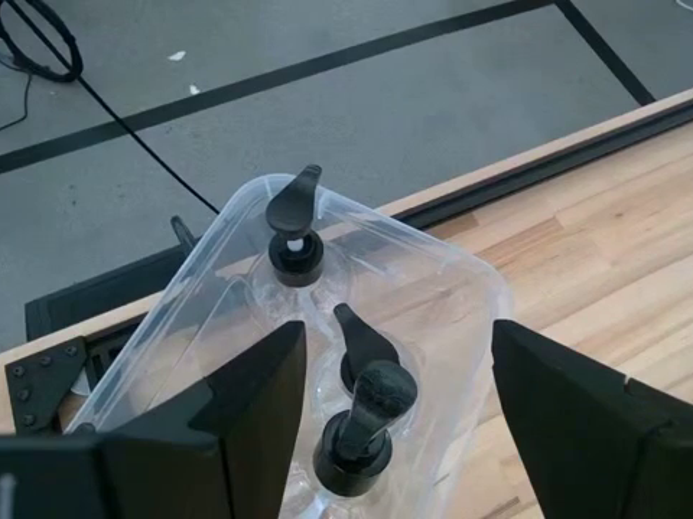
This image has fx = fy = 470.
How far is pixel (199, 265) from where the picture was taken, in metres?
0.294 m

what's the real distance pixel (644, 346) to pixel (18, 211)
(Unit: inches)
63.4 in

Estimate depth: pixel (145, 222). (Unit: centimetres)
139.7 cm

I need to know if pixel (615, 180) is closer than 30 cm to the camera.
no

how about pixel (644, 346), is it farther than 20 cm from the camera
yes

